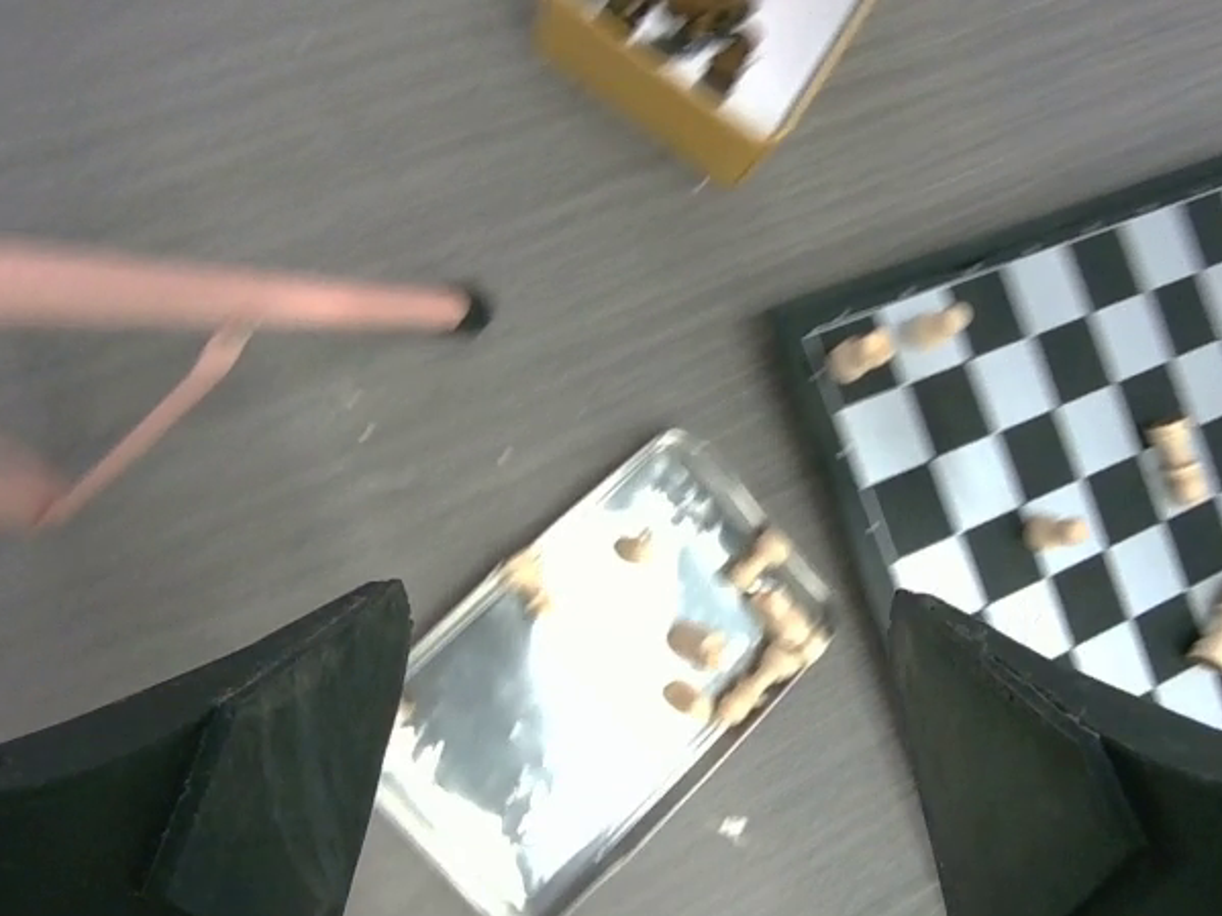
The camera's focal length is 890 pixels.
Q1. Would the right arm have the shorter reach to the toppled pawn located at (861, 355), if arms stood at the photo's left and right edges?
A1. yes

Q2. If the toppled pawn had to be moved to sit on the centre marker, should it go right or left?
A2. left

